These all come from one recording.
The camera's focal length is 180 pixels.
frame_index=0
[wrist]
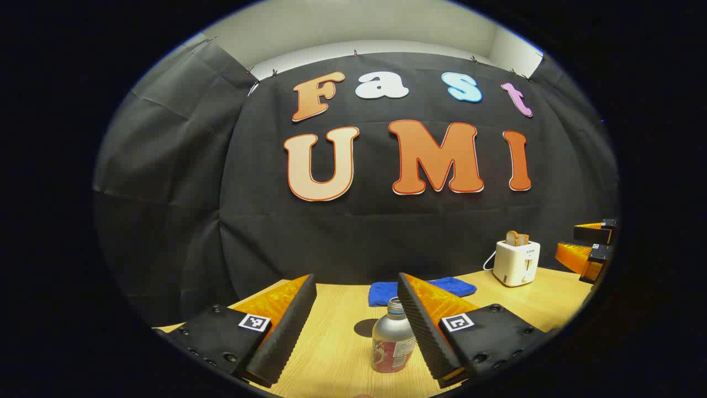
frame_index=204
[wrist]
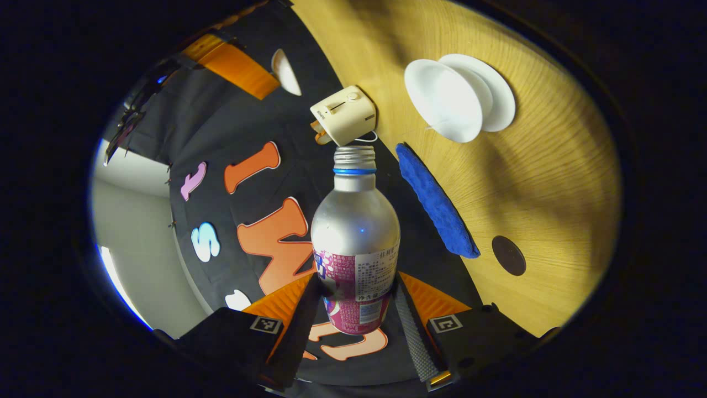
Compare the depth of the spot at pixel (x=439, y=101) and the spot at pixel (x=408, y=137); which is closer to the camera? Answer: spot at pixel (x=439, y=101)
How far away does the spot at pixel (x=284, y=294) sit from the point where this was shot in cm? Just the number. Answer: 9.5
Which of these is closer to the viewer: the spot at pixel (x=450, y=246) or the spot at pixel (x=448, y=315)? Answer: spot at pixel (x=448, y=315)
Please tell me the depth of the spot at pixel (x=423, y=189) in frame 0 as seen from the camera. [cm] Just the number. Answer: 57.4
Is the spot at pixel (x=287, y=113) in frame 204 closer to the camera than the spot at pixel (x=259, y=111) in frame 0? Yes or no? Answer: yes
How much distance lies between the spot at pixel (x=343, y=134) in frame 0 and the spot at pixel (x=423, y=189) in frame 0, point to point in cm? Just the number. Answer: 36.1
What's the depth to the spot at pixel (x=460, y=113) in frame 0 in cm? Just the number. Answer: 58.5
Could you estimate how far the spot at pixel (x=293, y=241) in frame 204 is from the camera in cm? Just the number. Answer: 54.9
